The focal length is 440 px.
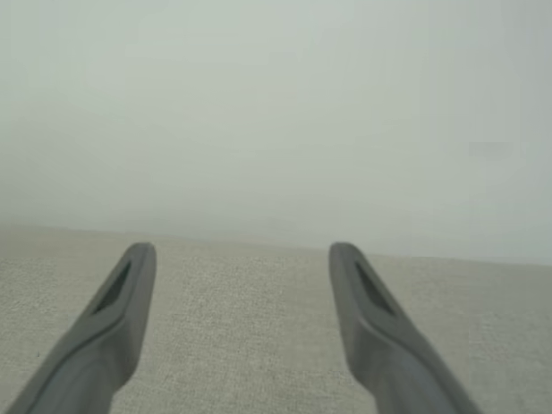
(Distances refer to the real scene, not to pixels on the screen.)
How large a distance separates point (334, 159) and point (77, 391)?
20.54 inches

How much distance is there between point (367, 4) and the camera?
494 mm

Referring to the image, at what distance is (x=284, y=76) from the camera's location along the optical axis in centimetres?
53.4

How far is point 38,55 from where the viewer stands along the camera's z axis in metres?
0.558

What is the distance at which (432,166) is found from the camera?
55.7 cm

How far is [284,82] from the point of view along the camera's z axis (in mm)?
537

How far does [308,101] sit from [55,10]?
0.337 metres

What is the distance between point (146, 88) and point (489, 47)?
1.323ft

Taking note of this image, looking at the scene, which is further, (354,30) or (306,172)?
(306,172)

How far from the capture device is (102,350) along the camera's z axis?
0.074 metres

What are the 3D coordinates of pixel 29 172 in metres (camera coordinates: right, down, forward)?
(-0.374, -0.054, 0.633)

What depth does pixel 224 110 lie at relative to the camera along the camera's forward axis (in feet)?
1.834

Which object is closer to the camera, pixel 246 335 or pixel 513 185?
pixel 246 335

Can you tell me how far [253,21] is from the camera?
0.513 metres

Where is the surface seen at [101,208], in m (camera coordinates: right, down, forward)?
(-0.266, 0.002, 0.643)

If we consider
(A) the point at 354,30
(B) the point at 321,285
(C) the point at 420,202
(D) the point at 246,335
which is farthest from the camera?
(C) the point at 420,202

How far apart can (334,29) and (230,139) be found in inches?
7.08

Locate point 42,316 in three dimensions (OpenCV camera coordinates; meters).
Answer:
(-0.184, 0.086, 0.324)

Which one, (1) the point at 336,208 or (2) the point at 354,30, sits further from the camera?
(1) the point at 336,208

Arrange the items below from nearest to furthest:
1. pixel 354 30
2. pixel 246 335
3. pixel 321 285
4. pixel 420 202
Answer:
pixel 246 335
pixel 321 285
pixel 354 30
pixel 420 202

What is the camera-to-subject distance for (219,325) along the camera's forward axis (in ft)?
1.056

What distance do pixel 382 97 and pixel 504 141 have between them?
0.496 feet

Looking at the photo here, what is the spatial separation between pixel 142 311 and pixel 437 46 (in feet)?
1.649
